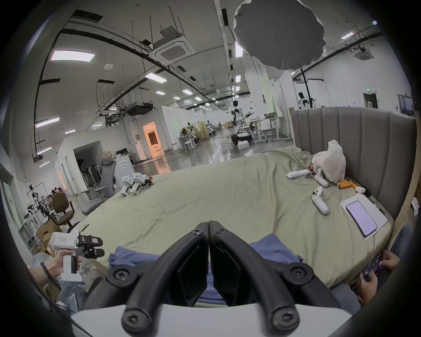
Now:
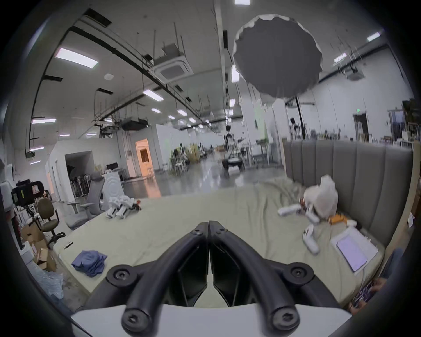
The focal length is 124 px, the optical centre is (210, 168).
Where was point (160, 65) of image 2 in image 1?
[160, 48]
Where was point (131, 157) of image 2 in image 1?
[140, 141]
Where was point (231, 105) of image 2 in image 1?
[237, 81]
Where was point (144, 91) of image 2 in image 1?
[146, 75]
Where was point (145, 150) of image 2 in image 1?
[152, 133]
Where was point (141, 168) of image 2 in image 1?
[151, 150]
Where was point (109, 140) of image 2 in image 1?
[116, 128]
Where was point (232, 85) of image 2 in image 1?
[237, 61]
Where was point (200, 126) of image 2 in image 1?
[206, 104]
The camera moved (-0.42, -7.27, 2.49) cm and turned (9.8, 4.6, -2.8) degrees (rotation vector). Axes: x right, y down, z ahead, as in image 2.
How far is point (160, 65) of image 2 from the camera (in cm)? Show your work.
In image 1: (160, 48)
Lens distortion: too large to triangulate
Depth ≈ 234.2 cm
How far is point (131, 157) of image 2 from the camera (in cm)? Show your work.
In image 1: (140, 141)
Lens distortion: too large to triangulate
Depth ≈ 690.5 cm
